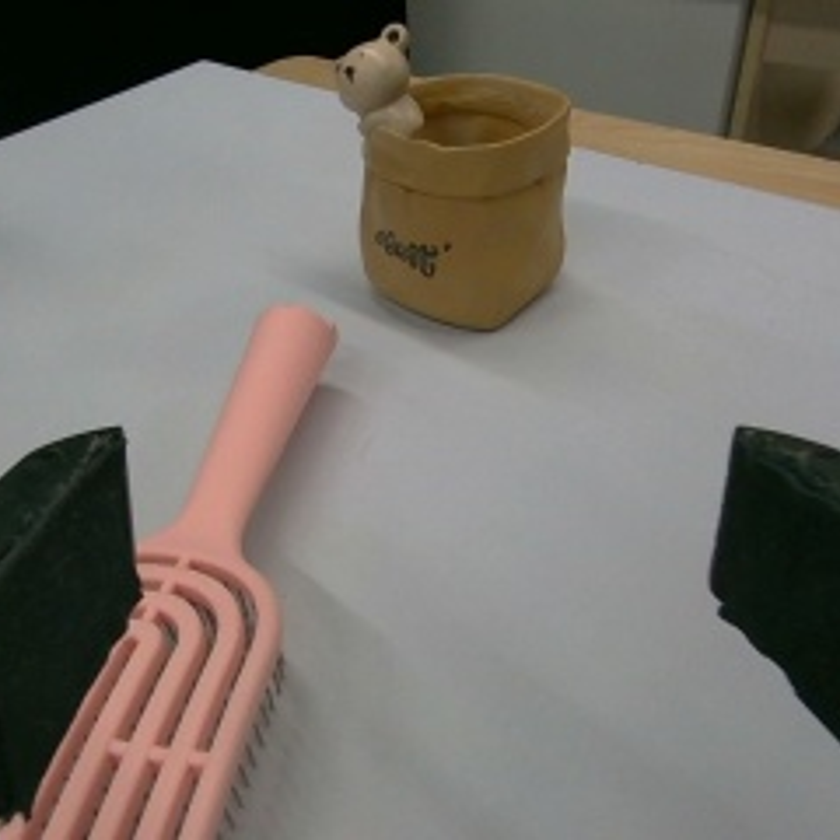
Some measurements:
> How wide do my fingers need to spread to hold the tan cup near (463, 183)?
0.074 m.
